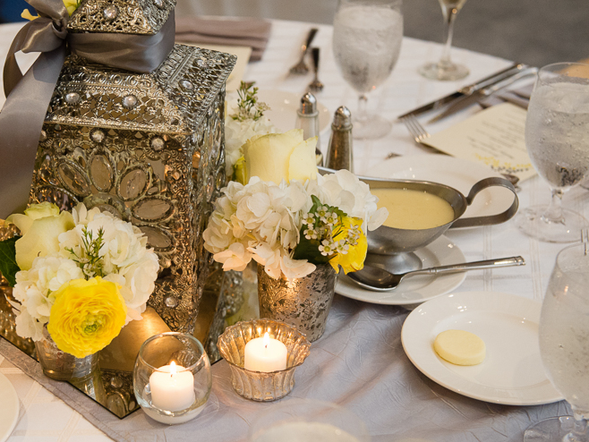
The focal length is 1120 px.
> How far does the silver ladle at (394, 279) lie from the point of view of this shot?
approximately 103.6 centimeters
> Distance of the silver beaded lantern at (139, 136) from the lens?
approximately 93.5 centimeters
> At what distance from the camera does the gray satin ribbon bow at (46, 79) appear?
approximately 95.5 centimeters
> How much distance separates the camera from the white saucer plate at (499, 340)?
approximately 97.9 centimeters
